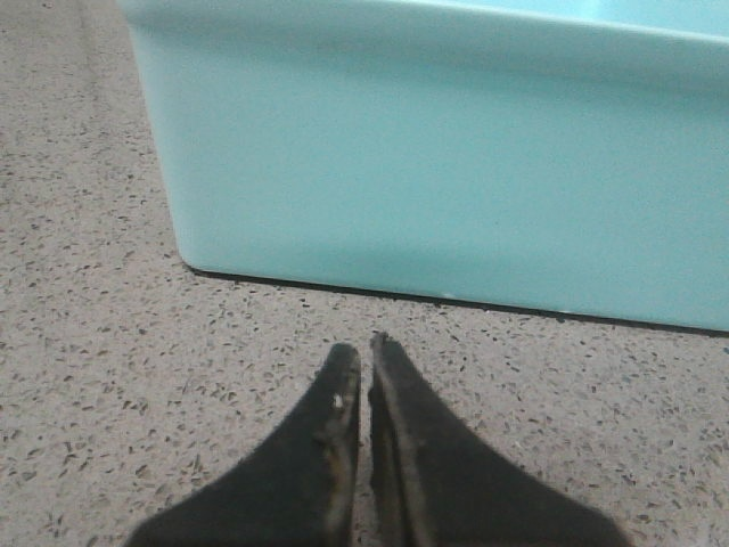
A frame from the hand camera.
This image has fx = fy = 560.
Prompt: Give me the depth of pixel (114, 64).
Response: approx. 37.3 centimetres

Prompt: Work out which of pixel (370, 422) and pixel (604, 286) is closer to the camera.
Response: pixel (370, 422)

Prompt: does pixel (383, 177) sit further than 30 centimetres away from the lens
Response: no

Prompt: Determine the distance from pixel (370, 422) to pixel (383, 177).
Response: approx. 8.7 centimetres

Prompt: camera to pixel (504, 244) longer than camera to pixel (631, 465)?
Response: yes

Prompt: How far away does pixel (401, 295) sit from the point where this was shot?
Response: approx. 20.9 centimetres

Prompt: Checking: how far is pixel (114, 64) from pixel (631, 465)?
Response: approx. 37.0 centimetres

Prompt: Measure the straight-line distance from pixel (504, 244) to pixel (401, 295).
Response: approx. 4.4 centimetres

